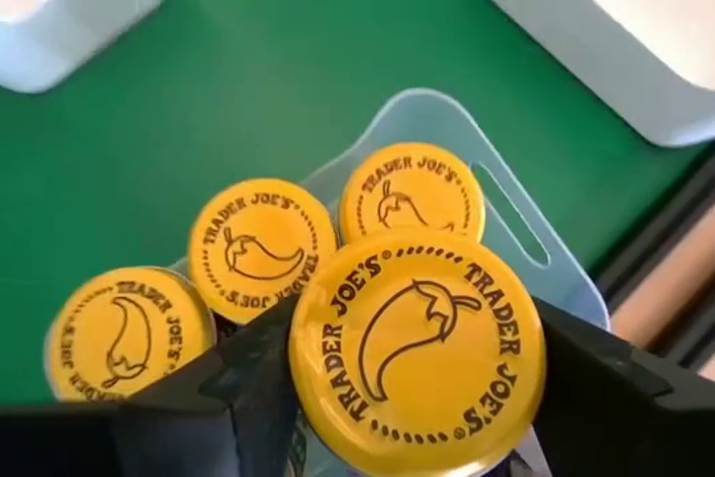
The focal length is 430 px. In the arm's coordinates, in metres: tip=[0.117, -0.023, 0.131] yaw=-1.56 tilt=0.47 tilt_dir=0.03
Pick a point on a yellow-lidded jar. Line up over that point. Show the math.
Yellow-lidded jar: pixel (412, 187)
Going straight down, the gripper lands at: (412, 312)
Offset right in the picture: about 0.003 m
Offset up in the picture: about 0.039 m
Picture right, in the arm's axes = (cos(yaw), sin(yaw)) = (cos(-1.56), sin(-1.56)) = (0.011, -1.000)
Picture up, in the arm's axes = (-sin(yaw), cos(yaw)) = (1.000, 0.011)
Move = offset right * picture right + offset up * picture up = 0.003 * (0.011, -1.000) + 0.039 * (1.000, 0.011) = (0.039, -0.003) m
Goal = tip + move = (0.117, -0.023) + (0.039, -0.003) = (0.156, -0.026) m
Distance to move = sqrt(0.039^2 + (-0.003)^2) = 0.039 m
Lined up before the move (within 0.02 m)? 0.039 >= 0.02, so no
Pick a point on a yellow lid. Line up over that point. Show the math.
Yellow lid: pixel (261, 237)
Going straight down, the gripper lands at: (412, 312)
Offset right in the picture: about -0.046 m
Offset up in the picture: about 0.021 m
Picture right, in the arm's axes = (cos(yaw), sin(yaw)) = (cos(-1.56), sin(-1.56)) = (0.011, -1.000)
Picture up, in the arm's axes = (-sin(yaw), cos(yaw)) = (1.000, 0.011)
Move = offset right * picture right + offset up * picture up = -0.046 * (0.011, -1.000) + 0.021 * (1.000, 0.011) = (0.020, 0.046) m
Goal = tip + move = (0.117, -0.023) + (0.020, 0.046) = (0.137, 0.023) m
Distance to move = sqrt(0.020^2 + 0.046^2) = 0.050 m
Lined up before the move (within 0.02 m)? 0.050 >= 0.02, so no
